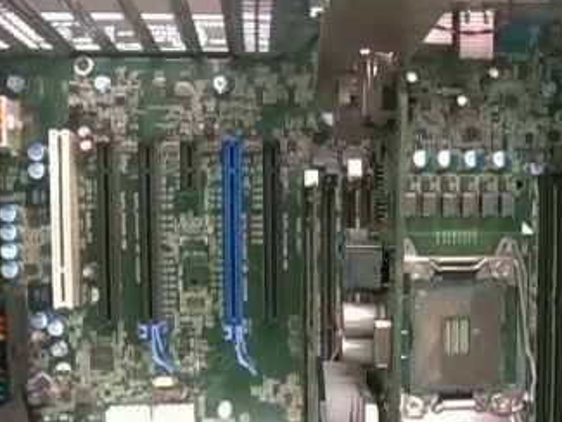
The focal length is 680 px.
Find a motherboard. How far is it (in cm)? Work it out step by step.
Location: (192, 220)
Edges: (29, 316), (537, 299)
Apparent size = √((537 − 29)² + (316 − 299)²) = 508 px
Physical size ≈ 26.0 cm
Distance = focal length × physical size ÷ apparent size = 680 × 26.0 ÷ 508 = 34.8 cm
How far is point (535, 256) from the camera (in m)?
0.360
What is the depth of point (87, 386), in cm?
34.3
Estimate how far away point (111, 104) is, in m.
0.338
